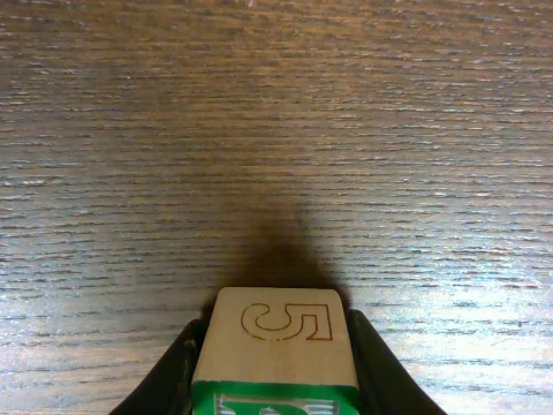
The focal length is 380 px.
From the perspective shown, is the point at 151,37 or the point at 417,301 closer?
the point at 151,37

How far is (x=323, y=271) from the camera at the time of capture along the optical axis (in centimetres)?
9.7

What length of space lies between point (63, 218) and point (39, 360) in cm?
4.4

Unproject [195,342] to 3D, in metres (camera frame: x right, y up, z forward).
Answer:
(-0.017, -0.029, 0.079)

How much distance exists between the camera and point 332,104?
85 mm

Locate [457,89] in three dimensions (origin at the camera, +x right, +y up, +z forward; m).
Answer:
(0.041, 0.027, 0.085)

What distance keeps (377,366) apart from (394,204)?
39mm

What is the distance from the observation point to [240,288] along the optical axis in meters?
0.094

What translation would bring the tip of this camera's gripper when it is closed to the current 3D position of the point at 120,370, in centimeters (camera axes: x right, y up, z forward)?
(-4.1, -1.2, 1.0)

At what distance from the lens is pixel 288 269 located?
97 mm

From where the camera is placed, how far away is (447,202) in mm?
93

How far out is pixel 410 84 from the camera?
85 mm

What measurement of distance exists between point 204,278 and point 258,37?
0.059 metres

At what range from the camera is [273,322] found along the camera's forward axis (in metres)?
0.084

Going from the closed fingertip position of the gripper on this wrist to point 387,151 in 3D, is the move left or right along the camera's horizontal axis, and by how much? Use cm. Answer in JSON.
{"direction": "right", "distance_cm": 2.9}

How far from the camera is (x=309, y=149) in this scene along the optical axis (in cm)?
8.8

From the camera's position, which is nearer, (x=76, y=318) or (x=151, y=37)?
(x=151, y=37)

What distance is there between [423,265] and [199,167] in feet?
0.205

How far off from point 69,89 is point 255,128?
4.2 centimetres

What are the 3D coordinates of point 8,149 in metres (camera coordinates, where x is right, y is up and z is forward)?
(-0.062, 0.013, 0.084)

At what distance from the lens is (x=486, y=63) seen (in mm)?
84

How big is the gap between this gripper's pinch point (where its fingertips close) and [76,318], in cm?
5.1

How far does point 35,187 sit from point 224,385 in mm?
63

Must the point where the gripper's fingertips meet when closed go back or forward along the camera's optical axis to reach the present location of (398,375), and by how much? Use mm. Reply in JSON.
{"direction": "back", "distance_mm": 27}
